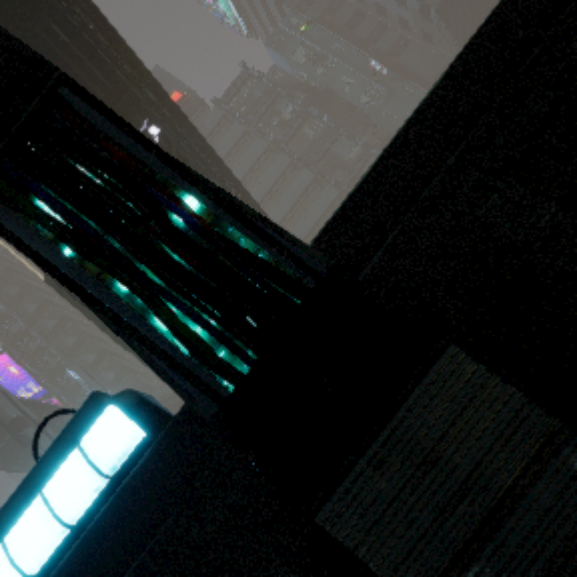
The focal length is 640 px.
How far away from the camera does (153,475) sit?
2.95 metres

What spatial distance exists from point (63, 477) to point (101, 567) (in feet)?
1.51

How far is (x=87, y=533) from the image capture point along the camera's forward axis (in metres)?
2.96

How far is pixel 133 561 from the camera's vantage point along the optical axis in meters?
2.84

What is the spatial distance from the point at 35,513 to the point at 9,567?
10.3 inches

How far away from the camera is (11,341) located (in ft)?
234

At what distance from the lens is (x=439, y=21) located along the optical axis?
63.8 metres

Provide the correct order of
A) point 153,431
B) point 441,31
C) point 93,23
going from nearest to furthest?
point 153,431, point 93,23, point 441,31

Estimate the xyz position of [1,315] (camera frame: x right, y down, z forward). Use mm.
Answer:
(-29105, 3861, 72771)

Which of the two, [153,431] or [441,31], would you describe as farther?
[441,31]

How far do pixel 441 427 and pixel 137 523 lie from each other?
1.76 m

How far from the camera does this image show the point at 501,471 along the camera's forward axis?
1621 mm

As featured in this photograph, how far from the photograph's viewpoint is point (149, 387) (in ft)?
215

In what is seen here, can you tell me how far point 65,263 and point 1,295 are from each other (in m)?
76.1

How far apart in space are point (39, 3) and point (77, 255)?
707 inches

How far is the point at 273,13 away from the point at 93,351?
43038mm

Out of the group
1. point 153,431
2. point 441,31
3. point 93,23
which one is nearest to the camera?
point 153,431

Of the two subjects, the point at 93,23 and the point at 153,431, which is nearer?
the point at 153,431

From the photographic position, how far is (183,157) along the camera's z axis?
24.2 metres

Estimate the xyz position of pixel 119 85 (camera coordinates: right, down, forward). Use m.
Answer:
(-4.78, -5.69, 21.74)

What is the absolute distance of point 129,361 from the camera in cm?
7049

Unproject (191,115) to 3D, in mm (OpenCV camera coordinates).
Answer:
(-8872, -16076, 70417)
